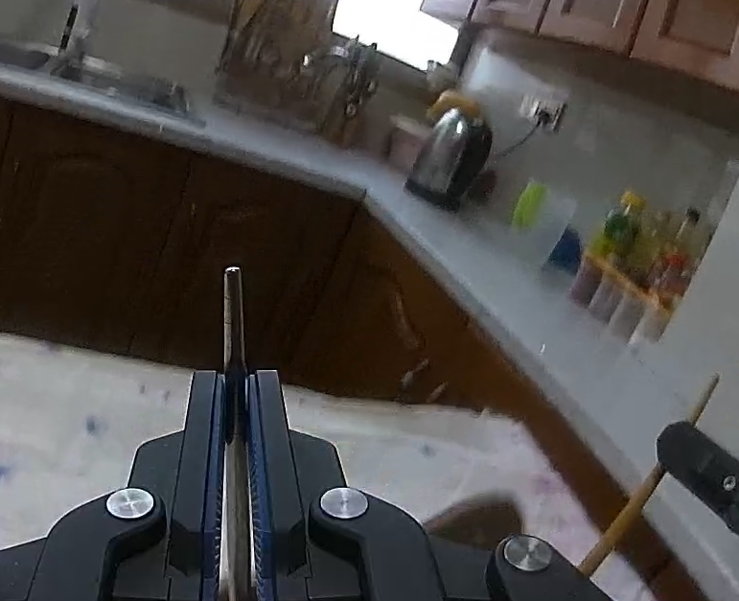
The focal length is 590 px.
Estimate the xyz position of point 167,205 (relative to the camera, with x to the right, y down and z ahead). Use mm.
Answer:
(-378, -177, 1071)

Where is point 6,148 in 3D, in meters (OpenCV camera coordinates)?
(-0.639, -0.268, 0.899)

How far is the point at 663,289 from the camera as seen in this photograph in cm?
115.8

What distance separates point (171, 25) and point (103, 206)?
26.92 inches

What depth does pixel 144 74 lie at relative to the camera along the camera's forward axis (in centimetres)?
141.2

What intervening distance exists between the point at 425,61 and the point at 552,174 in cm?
63.7

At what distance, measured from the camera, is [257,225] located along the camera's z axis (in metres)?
1.163

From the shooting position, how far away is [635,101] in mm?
1430

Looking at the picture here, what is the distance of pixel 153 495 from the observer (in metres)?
0.081

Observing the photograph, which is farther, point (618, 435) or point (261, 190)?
point (261, 190)

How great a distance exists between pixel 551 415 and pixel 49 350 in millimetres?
601

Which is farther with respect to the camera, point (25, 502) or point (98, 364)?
point (98, 364)

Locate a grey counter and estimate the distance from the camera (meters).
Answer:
(276,149), 1.205 meters

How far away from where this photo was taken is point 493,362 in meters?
0.860

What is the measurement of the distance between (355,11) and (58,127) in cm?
113.7

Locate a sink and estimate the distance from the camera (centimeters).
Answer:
[36, 53], 115.6 centimeters

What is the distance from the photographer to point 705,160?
123.6 centimetres

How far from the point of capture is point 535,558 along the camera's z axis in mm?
77

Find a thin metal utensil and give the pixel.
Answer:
[233,321]

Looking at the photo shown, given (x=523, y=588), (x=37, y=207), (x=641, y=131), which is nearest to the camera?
(x=523, y=588)
